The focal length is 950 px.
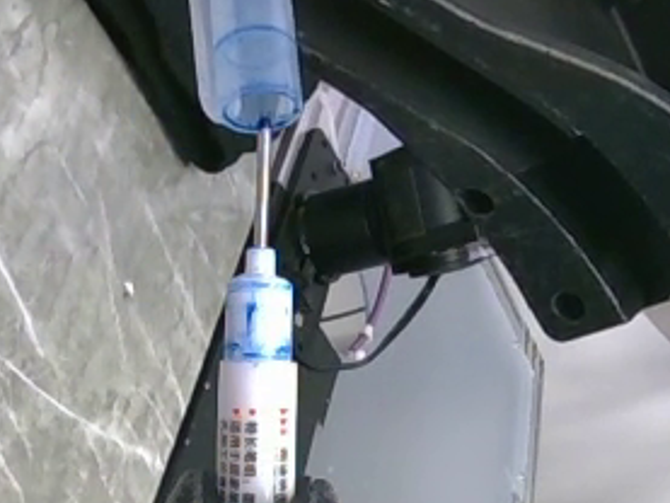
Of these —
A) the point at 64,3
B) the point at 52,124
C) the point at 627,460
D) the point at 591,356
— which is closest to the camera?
the point at 52,124

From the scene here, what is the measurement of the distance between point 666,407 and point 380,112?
124.5cm

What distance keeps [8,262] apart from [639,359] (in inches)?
39.34

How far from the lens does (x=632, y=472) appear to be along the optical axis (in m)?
1.396

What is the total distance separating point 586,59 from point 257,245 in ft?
0.224

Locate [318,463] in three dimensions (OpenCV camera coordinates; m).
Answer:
(-0.012, 0.150, 0.662)

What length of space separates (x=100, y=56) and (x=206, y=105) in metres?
0.440

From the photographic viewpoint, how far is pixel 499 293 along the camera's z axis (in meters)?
1.138

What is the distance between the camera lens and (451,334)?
960mm

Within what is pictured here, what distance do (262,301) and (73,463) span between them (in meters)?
0.358

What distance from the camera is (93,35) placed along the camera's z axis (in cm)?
55.2

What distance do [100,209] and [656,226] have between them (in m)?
0.375

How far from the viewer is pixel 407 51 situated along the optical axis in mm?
171

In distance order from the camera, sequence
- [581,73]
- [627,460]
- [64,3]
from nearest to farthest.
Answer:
1. [581,73]
2. [64,3]
3. [627,460]

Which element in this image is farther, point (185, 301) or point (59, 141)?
point (185, 301)

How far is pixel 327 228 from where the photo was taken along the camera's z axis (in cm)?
68.2

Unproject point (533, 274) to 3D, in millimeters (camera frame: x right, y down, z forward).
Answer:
(43, 5, 208)

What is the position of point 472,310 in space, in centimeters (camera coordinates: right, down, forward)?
(14.9, 6.6, 103.5)

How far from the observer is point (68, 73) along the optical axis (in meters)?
0.526

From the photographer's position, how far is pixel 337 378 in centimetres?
71.2

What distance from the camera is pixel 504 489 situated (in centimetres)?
100.7

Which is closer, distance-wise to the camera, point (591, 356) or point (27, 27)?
point (27, 27)

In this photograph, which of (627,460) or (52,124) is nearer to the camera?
(52,124)
